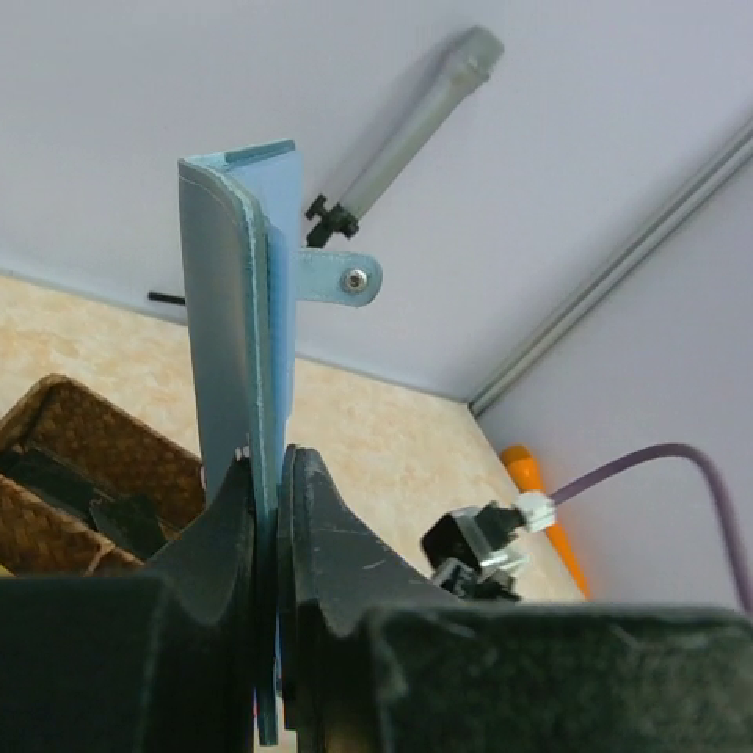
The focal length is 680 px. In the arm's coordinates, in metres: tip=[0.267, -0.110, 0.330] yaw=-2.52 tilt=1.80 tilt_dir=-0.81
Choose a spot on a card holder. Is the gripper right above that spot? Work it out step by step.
Card holder: at (240, 314)
Going straight down, the gripper lands: below the image
Gap right in the image ≈ -0.029 m
Gap up in the image ≈ -0.015 m (measured in the arm's xy plane; from this camera angle, the point appears above the landing spot)
Image right, in the arm's axes = (cos(yaw), sin(yaw)) = (cos(-2.52), sin(-2.52)) = (-0.813, -0.582)
Image up, in the arm's axes = (-sin(yaw), cos(yaw)) = (0.582, -0.813)
Move = gap right × image right + gap up × image up = -0.029 × (-0.813, -0.582) + (-0.015) × (0.582, -0.813) = (0.015, 0.029) m
New position = tip + move = (0.267, -0.110) + (0.015, 0.029) = (0.282, -0.081) m
Length of the move = √(0.015² + 0.029²) = 0.033 m
Lined up (within 0.02 m)? 0.033 ≥ 0.02, so no
